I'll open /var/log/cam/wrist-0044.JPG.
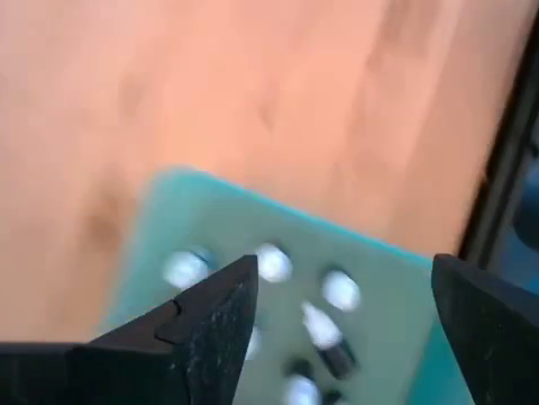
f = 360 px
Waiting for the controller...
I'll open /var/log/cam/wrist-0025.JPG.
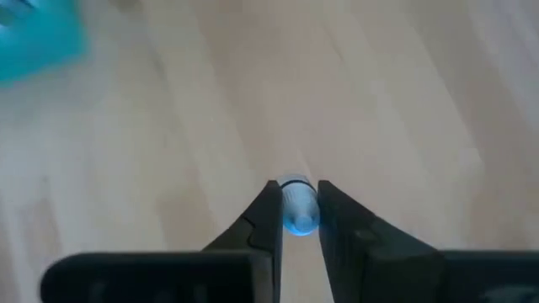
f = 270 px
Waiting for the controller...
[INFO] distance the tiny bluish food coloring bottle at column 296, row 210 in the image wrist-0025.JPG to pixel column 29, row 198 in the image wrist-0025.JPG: 11.0 inches
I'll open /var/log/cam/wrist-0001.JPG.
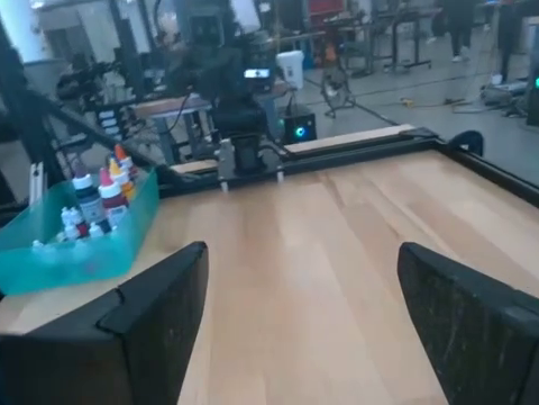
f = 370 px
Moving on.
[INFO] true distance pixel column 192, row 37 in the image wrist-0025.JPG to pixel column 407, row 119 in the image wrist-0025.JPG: 8.4 inches
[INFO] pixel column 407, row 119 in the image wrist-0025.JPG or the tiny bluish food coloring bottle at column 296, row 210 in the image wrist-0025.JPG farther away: pixel column 407, row 119 in the image wrist-0025.JPG
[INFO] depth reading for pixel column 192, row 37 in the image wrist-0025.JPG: 10.4 inches
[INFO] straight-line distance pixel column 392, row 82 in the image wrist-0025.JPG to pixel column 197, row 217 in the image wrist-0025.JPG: 8.3 inches
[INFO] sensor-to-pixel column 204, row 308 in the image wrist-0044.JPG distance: 2.8 inches
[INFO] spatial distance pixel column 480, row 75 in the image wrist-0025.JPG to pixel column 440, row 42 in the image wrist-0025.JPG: 1.8 inches
